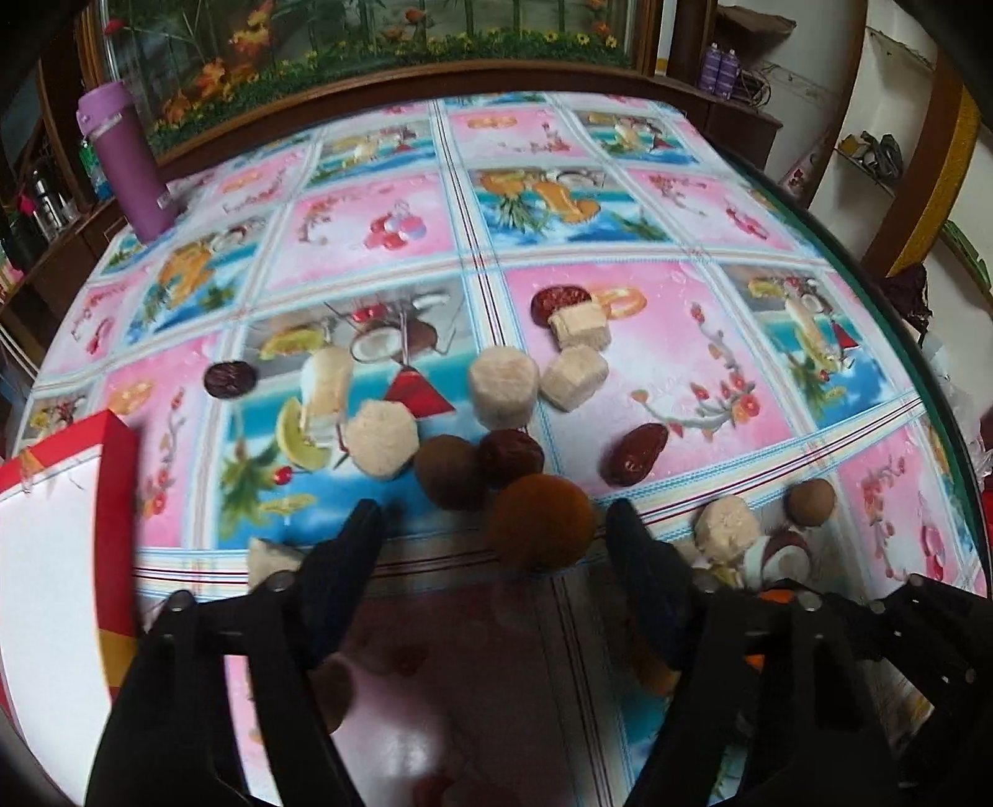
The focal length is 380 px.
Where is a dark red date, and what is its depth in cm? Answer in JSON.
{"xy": [511, 455], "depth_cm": 11.7}
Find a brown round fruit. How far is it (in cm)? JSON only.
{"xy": [449, 470], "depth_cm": 12.0}
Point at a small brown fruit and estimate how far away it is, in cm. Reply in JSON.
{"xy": [810, 503], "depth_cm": 11.2}
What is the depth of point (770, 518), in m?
0.12
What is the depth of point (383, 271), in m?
0.20
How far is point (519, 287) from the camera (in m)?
0.19
